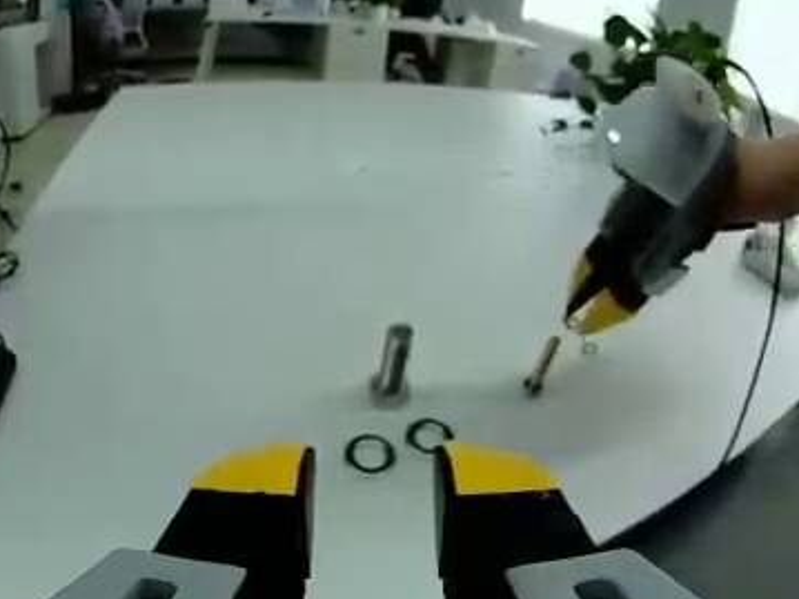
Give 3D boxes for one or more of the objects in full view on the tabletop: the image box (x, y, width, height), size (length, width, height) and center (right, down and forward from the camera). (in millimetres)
silver metal cylinder: [369, 323, 45, 84], [28, 14, 66], [-4, 51, 349] mm

